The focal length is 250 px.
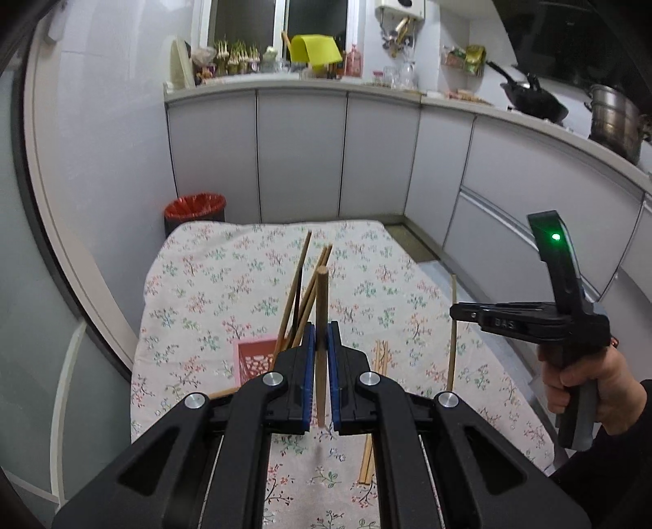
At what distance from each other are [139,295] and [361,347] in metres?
0.644

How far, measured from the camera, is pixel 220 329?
0.405m

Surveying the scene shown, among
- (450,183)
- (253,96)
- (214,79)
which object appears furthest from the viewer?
(214,79)

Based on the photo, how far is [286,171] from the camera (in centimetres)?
108.9

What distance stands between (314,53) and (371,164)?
0.681m

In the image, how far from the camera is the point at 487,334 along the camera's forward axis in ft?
2.595

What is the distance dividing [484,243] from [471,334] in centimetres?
59.8

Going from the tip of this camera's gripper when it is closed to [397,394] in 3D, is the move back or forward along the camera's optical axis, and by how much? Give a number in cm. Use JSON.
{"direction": "back", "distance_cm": 6.1}

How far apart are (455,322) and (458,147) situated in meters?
0.941

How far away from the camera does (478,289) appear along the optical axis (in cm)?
90.2

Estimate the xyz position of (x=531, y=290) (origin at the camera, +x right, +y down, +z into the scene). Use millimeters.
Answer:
(710, 73, 627)

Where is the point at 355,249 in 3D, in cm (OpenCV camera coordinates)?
(8.6, -4.9, 62.4)

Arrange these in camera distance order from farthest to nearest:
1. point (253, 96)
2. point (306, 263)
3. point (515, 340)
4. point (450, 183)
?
point (450, 183) > point (253, 96) > point (515, 340) > point (306, 263)

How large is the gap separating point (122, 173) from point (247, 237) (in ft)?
1.426

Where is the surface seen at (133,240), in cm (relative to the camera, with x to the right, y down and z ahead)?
(-55.9, -8.5, 59.1)

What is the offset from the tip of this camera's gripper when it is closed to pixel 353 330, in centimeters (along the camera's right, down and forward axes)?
(5.7, 7.2, 29.7)

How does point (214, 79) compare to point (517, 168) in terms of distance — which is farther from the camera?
point (214, 79)

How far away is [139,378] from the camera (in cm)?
29.4

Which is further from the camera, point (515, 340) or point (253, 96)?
point (253, 96)

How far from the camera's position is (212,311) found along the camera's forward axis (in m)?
0.436

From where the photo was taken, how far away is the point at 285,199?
1168 millimetres

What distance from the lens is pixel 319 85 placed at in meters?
0.865

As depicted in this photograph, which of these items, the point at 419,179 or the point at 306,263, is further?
the point at 419,179

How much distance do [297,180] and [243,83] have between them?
1.734 ft

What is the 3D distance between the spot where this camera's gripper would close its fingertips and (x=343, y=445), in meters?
0.234

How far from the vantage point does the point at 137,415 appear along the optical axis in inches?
9.66

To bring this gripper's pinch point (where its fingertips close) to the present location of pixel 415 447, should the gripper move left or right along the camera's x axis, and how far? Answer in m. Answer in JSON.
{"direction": "right", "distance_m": 0.024}
